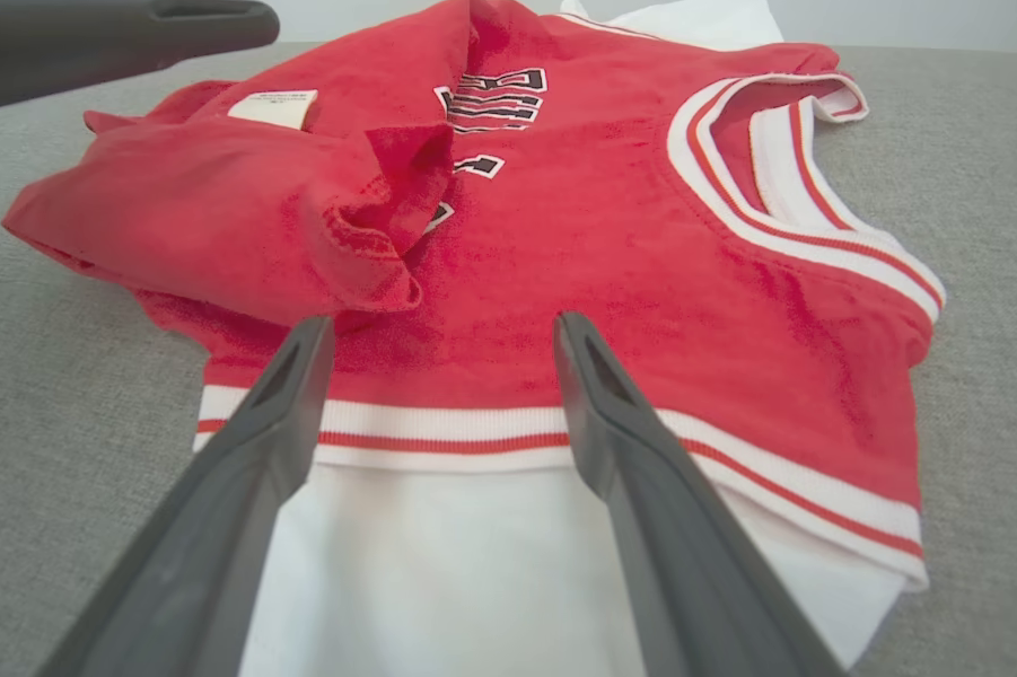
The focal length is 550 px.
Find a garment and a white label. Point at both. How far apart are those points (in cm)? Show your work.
Garment: pixel (529, 165), depth: about 21.4 cm
White label: pixel (273, 106), depth: about 20.8 cm
Gap in the image plane: about 10.0 cm
Depth gap = 21.4 - 20.8 = 0.6 cm
Total distance = sqrt(gap in the image plane^2 + depth gap^2) = sqrt(10.0^2 + 0.6^2) = 10.0 cm
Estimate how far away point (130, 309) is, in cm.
19.1
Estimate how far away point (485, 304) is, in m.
0.166
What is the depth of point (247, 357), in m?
0.158
